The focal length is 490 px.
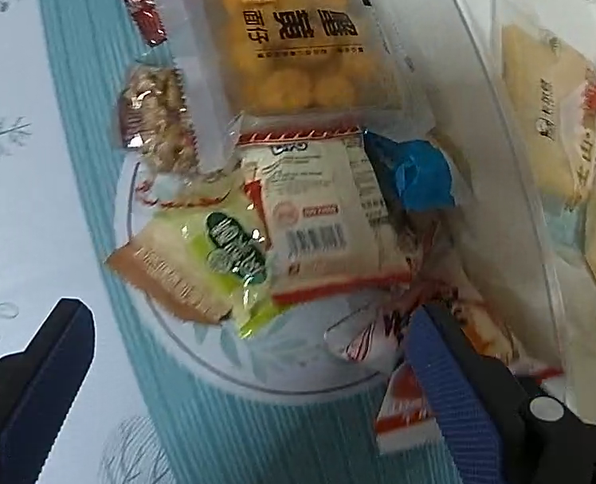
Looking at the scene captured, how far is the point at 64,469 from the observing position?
0.750ft

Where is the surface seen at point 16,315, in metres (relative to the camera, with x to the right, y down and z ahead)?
(-0.143, 0.042, 0.222)

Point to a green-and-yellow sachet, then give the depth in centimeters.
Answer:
(225,253), 22.2 centimeters

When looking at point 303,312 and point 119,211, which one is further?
point 303,312

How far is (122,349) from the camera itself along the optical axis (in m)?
0.238

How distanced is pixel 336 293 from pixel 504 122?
0.106m

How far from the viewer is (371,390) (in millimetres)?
279

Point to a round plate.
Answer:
[186, 357]

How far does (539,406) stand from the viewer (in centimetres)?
8.0

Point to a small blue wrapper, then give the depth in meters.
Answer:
[417, 173], 0.226 meters

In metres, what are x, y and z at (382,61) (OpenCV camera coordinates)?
(0.042, -0.084, 0.220)

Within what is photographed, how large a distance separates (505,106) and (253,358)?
0.582 feet

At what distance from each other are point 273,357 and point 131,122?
142mm

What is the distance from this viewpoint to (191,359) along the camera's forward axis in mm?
249

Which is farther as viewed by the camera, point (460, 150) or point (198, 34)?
point (460, 150)

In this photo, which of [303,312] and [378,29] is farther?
[303,312]

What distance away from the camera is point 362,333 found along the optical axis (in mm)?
262

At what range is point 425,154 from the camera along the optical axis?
9.16 inches

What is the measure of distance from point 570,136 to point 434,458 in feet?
0.745

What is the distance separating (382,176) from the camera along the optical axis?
0.800 ft
